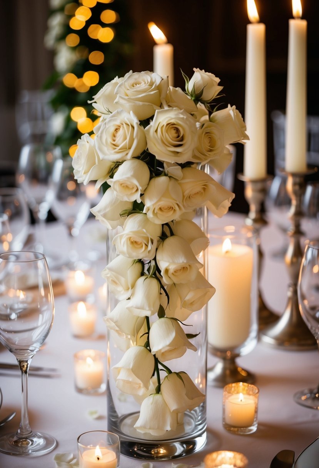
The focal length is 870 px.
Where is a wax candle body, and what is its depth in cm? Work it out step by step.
Location: (256, 103)
Edges: (255, 177), (256, 23)
Span in pixels = √((256 − 255)² + (177 − 23)²) = 154 px
Physical span ≈ 23.8 cm
Distance = focal length × physical span / span in pixels = 870 × 23.8 / 154 = 134.5 cm
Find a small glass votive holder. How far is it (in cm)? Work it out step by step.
Location: (240, 407)
Edges: (240, 381), (240, 433)
Span in pixels = 433 − 381 = 52 px
Physical span ≈ 6.4 cm
Distance = focal length × physical span / span in pixels = 870 × 6.4 / 52 = 107.1 cm
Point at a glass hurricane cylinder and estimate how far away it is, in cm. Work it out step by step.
Location: (187, 363)
Edges: (155, 458), (198, 209)
Span in pixels = √((198 − 155)² + (458 − 209)²) = 253 px
Physical span ≈ 29.6 cm
Distance = focal length × physical span / span in pixels = 870 × 29.6 / 253 = 101.8 cm
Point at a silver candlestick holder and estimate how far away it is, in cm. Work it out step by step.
Location: (293, 255)
Edges: (289, 349), (298, 172)
Span in pixels = √((298 − 289)² + (349 − 172)²) = 177 px
Physical span ≈ 27.2 cm
Distance = focal length × physical span / span in pixels = 870 × 27.2 / 177 = 133.7 cm
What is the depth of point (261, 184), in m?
1.375
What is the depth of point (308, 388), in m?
1.180
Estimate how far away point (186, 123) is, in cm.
91.2
